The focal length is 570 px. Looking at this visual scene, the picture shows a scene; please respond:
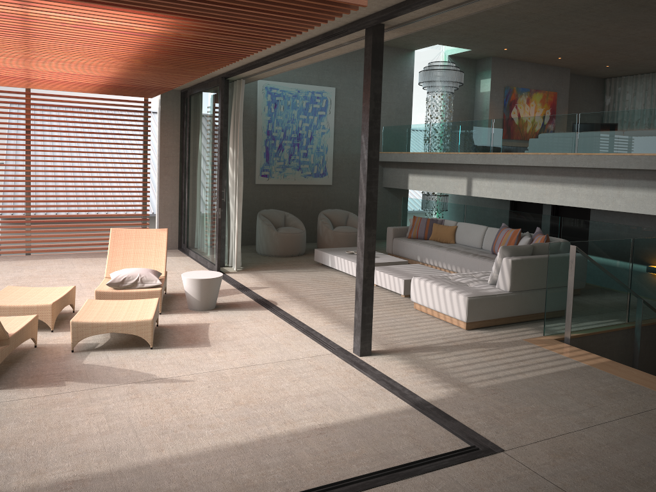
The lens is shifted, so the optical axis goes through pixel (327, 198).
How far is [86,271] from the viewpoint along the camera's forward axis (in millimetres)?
8419

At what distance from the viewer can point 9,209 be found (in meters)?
12.0

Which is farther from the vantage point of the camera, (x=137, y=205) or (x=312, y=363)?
(x=137, y=205)

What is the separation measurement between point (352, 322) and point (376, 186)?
1854 mm

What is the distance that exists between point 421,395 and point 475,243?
5.37m

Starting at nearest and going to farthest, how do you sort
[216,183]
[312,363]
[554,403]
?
[554,403]
[312,363]
[216,183]

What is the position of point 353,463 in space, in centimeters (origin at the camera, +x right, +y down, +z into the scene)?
(15, 155, 332)

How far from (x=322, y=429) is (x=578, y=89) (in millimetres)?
14239

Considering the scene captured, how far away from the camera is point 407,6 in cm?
420

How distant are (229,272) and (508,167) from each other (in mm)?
4835

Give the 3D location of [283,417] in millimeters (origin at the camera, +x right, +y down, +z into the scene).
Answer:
(-305, 1500, 3881)

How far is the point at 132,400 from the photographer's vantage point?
407 cm

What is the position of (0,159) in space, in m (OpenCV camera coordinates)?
(-5.35, -0.63, 9.27)

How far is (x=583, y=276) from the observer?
612 cm

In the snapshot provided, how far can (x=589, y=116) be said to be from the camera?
7.90 meters

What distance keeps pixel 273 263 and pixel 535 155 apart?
4473mm

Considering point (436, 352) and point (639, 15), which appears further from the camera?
point (639, 15)

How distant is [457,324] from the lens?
6.09 metres

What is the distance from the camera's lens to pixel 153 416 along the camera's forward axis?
383 cm

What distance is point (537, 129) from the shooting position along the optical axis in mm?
8716

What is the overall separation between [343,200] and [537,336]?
266 inches

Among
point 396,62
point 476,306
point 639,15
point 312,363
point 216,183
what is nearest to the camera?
point 312,363

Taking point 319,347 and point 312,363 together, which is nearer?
point 312,363
